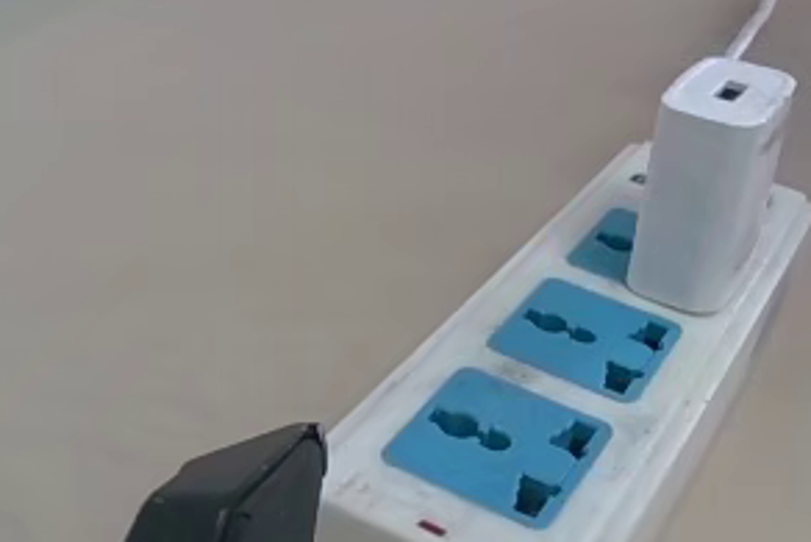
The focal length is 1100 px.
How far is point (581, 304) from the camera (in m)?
0.240
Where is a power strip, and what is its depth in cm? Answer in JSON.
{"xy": [506, 482], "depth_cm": 19.3}
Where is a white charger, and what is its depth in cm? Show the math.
Location: (720, 120)
Edges: (675, 306), (738, 58)
Size in pixels = √((738 - 675)² + (306 - 58)²) = 256 px
Physical size ≈ 5.6 cm
Depth = focal length × physical size / size in pixels = 1100 × 5.6 / 256 = 24.1 cm
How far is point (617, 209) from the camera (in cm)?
27.3
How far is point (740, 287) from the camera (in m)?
0.254
